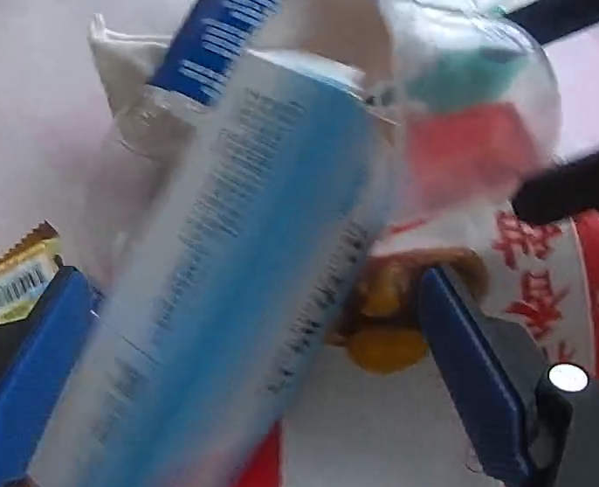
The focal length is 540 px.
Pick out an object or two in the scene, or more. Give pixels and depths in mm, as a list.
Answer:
- blue box (218, 270): 123 mm

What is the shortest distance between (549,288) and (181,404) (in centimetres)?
13.3

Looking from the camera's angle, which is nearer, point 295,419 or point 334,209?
point 334,209

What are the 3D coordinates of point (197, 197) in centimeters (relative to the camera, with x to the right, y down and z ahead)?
(-2.4, -1.1, 12.5)

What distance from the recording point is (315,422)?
0.197 meters

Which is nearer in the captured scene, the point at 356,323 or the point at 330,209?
the point at 330,209

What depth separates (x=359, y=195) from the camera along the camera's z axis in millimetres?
134

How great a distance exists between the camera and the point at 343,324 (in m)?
0.200

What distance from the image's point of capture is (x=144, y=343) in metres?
0.122

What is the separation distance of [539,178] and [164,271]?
9.8cm

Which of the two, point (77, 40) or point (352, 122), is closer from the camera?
point (352, 122)

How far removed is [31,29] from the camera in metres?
0.335

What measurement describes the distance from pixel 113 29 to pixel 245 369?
281 mm

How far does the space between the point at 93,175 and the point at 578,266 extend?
0.230m

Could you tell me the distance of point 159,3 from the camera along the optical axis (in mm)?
334

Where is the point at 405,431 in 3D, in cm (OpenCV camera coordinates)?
(4.0, 7.2, 19.2)

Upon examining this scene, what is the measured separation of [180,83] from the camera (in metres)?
0.186

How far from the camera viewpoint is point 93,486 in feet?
0.397
